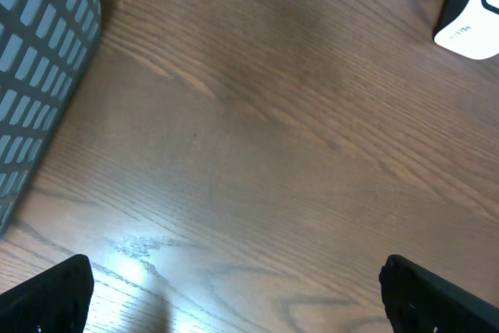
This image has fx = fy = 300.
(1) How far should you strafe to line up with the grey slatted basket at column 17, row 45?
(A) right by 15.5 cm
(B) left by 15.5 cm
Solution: (B)
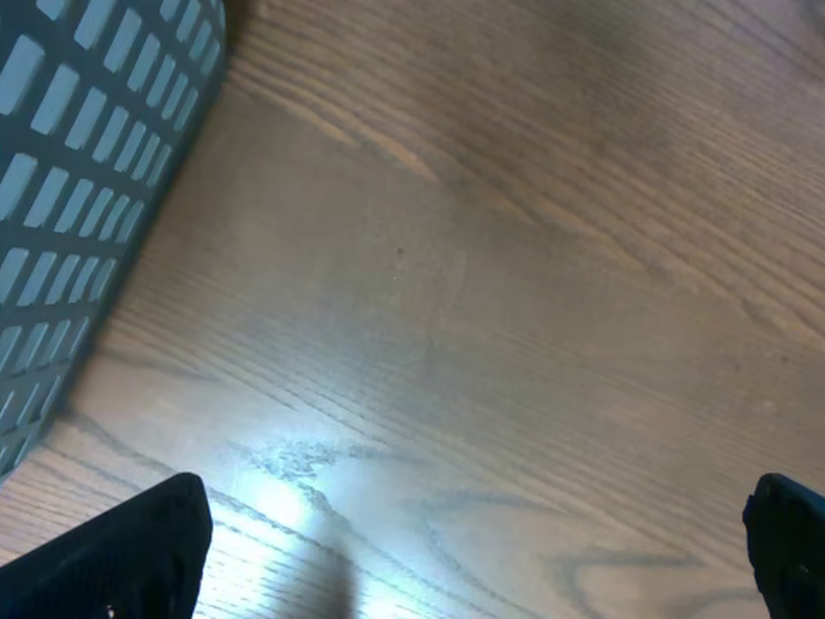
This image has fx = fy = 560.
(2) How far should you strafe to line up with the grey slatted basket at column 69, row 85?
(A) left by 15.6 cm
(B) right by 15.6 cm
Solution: (A)
